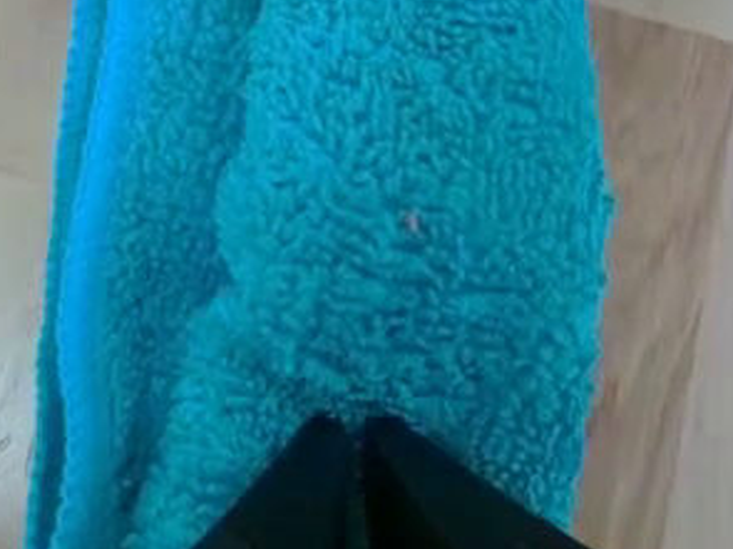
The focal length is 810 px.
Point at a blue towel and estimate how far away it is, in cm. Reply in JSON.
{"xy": [329, 222], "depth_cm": 10.8}
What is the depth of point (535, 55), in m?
0.112
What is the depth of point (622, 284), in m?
0.119
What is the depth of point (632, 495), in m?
0.114
